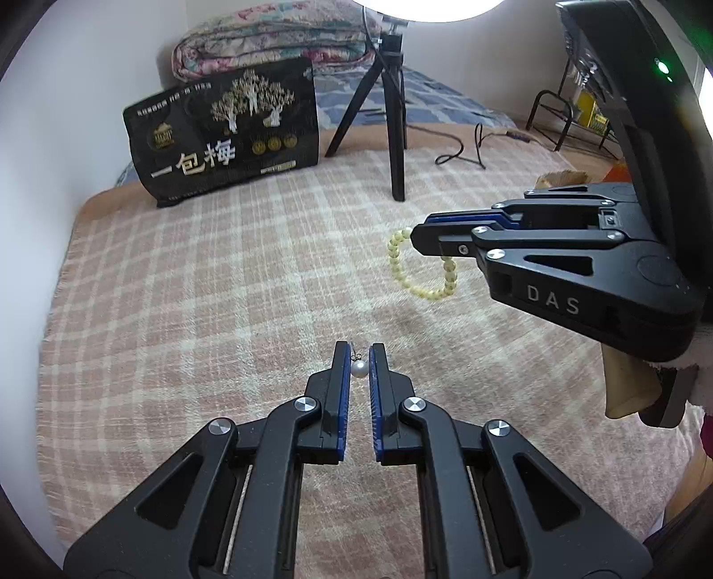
nearest pick (the spot at [529, 317], the spot at [394, 400]):
the spot at [394, 400]
the spot at [400, 308] distance from viewpoint:
0.215 metres
line length the spot at [149, 367] to the spot at [522, 314]:
0.322 metres
which farther the spot at [518, 267] vs the spot at [538, 95]:
the spot at [538, 95]
estimated 3D distance, the spot at [518, 267] to the spot at [394, 400]:
0.058 metres
